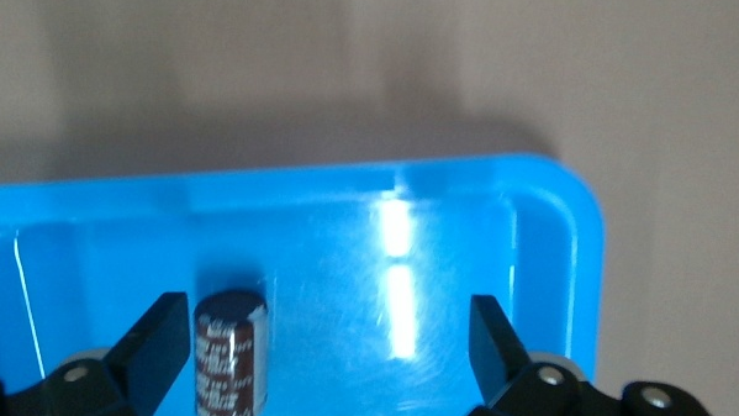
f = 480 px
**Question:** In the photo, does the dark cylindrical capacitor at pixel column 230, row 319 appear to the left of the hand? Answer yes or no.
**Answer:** yes

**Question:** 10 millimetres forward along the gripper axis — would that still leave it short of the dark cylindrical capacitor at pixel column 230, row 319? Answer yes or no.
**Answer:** yes

